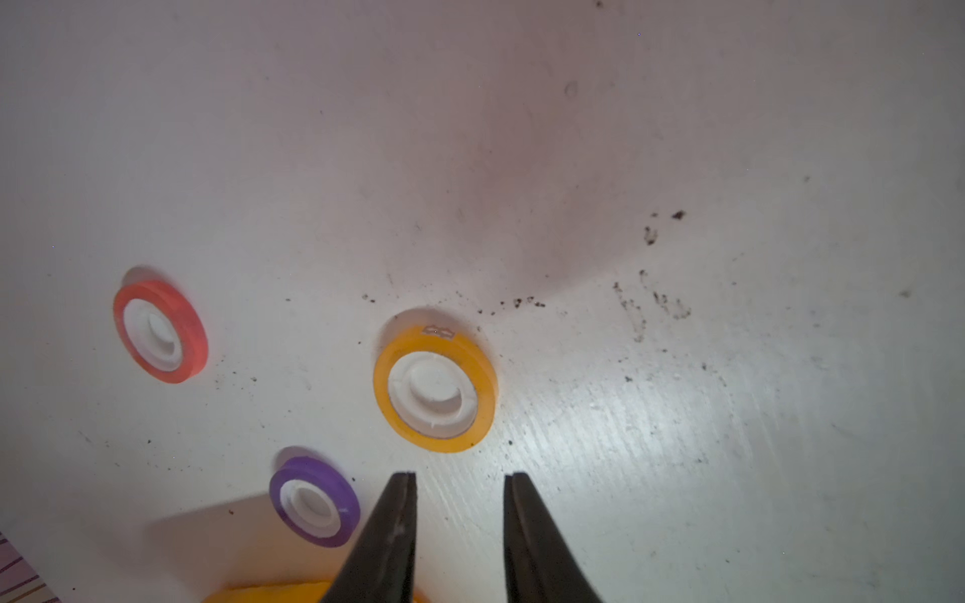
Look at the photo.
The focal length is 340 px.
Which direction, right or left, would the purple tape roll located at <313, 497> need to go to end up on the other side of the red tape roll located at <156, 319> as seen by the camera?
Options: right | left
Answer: left
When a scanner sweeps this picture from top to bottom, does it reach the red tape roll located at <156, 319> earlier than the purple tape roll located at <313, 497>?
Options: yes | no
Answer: yes
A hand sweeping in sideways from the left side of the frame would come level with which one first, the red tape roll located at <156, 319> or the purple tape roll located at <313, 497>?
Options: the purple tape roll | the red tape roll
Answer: the red tape roll
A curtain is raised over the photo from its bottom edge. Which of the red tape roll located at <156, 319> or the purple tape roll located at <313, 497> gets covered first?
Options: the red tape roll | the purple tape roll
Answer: the purple tape roll
